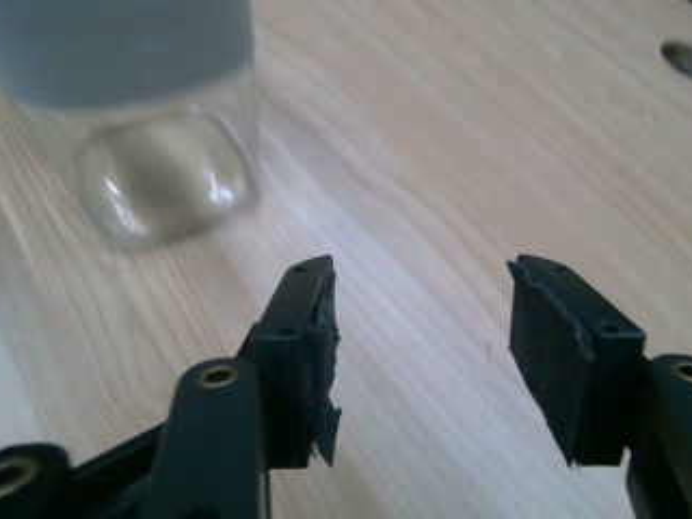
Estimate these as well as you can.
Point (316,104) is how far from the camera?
249 mm.
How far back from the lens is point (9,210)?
194 mm.
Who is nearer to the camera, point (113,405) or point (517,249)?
Point (113,405).
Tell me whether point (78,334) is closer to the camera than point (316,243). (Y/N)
Y.
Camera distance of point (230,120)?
233 mm.
